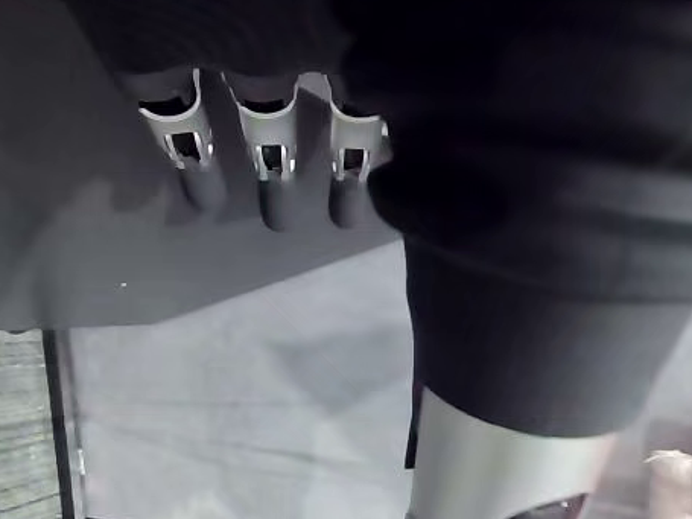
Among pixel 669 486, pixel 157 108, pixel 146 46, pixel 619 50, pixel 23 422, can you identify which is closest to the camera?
pixel 619 50

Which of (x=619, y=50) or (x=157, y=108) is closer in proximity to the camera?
(x=619, y=50)

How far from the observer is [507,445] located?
0.207 ft

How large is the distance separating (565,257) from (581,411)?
2.2 centimetres

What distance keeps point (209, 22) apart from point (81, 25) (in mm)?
34

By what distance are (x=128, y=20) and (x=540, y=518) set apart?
10.1 centimetres

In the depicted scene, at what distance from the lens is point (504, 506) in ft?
0.214

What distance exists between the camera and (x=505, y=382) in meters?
0.061

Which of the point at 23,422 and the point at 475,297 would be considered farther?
the point at 23,422

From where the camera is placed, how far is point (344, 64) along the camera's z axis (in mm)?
62

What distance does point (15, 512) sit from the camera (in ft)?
2.068

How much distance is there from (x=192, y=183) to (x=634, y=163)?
149 millimetres

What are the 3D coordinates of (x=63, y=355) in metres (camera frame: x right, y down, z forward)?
(-0.431, 0.148, 0.723)

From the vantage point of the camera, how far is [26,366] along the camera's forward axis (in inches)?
26.93

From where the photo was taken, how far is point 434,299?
0.229ft

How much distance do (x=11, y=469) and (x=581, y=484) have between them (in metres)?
0.797

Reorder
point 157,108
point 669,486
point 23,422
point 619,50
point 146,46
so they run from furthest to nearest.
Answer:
1. point 23,422
2. point 669,486
3. point 157,108
4. point 146,46
5. point 619,50

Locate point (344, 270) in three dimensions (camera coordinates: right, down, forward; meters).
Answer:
(-0.001, 0.010, 0.409)

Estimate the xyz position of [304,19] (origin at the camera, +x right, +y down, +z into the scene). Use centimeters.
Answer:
(-0.5, -3.1, 6.2)

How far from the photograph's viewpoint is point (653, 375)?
0.197 ft

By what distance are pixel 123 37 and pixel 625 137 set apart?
8.1 cm

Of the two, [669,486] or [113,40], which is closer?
[113,40]

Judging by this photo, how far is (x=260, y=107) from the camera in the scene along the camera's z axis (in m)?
0.140
